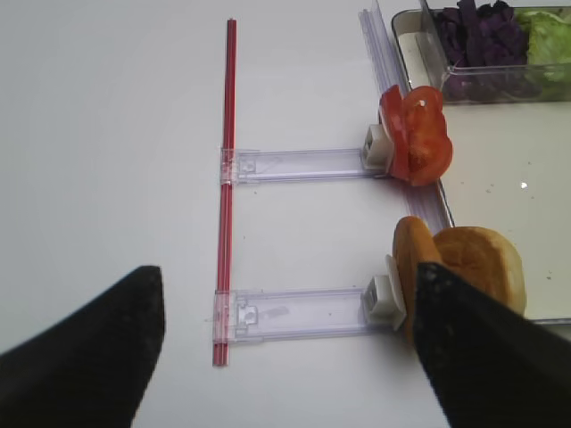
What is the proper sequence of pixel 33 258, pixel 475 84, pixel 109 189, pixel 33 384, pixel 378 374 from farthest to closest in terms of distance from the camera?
pixel 475 84
pixel 109 189
pixel 33 258
pixel 378 374
pixel 33 384

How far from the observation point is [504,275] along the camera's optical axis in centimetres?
26.5

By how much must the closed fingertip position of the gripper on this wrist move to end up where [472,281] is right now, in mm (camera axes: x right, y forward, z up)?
(119, 164, -29)

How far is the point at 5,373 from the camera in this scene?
2.65 inches

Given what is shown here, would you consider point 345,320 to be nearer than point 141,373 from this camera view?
No

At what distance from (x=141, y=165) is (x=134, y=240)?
3.09 inches

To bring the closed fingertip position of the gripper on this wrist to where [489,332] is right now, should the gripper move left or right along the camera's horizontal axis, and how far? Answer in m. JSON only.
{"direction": "right", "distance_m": 0.036}

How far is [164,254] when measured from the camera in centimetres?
36.1

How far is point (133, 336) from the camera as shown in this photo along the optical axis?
3.87 inches

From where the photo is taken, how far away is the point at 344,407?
0.30 metres

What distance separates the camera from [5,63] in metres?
0.49

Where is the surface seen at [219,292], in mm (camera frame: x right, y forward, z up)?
(-53, 342, -78)

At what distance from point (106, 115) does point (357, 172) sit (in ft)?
0.84

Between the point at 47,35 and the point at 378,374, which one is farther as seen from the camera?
the point at 47,35

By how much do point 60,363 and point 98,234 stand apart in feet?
1.06

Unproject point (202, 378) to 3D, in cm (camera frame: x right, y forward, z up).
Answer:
(-5.9, 30.9, -13.0)

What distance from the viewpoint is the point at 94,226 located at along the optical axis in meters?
0.38

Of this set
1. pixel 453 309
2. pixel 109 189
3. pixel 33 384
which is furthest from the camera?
pixel 109 189

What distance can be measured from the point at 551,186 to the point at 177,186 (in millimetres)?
337

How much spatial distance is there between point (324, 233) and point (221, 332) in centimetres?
11.6

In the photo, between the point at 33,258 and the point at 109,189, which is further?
the point at 109,189

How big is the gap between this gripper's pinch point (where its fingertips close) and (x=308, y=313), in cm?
22.3

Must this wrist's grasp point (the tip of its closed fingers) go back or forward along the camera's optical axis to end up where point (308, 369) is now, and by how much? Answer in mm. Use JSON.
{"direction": "forward", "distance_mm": 192}

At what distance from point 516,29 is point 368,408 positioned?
418 millimetres

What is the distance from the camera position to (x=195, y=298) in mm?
340

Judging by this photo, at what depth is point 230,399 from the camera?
0.30 metres

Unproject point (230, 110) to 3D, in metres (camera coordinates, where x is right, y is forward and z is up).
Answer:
(-0.057, 0.449, 0.086)
